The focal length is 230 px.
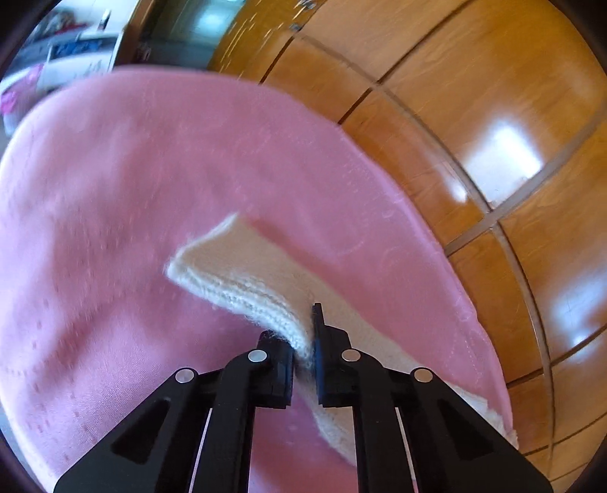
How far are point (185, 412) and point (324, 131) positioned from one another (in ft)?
1.389

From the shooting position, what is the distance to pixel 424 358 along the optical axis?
21.6cm

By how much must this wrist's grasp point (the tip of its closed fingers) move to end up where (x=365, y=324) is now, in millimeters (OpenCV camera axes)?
(52, 26, 54)

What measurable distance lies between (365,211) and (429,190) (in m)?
0.225

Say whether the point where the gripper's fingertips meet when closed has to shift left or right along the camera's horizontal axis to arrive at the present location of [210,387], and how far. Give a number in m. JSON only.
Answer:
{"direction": "left", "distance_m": 0.030}

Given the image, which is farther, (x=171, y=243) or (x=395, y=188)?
(x=395, y=188)

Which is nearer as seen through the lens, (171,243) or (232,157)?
(171,243)

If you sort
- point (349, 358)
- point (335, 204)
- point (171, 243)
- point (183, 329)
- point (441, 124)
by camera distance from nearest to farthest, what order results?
point (349, 358) < point (183, 329) < point (171, 243) < point (335, 204) < point (441, 124)

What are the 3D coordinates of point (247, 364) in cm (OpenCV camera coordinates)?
(-1.8, 3.7, 6.9)

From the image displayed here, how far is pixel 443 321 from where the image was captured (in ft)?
0.923

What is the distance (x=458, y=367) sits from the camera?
9.79 inches

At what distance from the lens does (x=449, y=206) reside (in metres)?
0.399

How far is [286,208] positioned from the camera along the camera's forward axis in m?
0.213

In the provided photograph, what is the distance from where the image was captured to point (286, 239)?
0.628 feet

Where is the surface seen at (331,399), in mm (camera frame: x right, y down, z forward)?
(9, 46, 62)

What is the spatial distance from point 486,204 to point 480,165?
0.078 metres

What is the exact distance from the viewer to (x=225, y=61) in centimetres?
118.0

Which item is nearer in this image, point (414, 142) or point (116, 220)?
point (116, 220)

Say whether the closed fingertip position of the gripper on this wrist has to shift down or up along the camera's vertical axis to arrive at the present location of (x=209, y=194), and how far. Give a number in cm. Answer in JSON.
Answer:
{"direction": "up", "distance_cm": 7.9}

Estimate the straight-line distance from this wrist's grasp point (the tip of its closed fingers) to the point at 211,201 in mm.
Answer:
107

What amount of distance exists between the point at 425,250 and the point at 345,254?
207 millimetres

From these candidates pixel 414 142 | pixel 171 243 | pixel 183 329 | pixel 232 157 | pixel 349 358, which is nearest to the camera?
pixel 349 358

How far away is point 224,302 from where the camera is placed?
4.31 inches

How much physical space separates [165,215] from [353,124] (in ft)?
1.652

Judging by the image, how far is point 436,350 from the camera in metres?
0.236

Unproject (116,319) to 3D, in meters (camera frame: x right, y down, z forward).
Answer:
(-0.095, 0.034, 0.086)

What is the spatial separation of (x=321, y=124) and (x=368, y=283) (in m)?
0.312
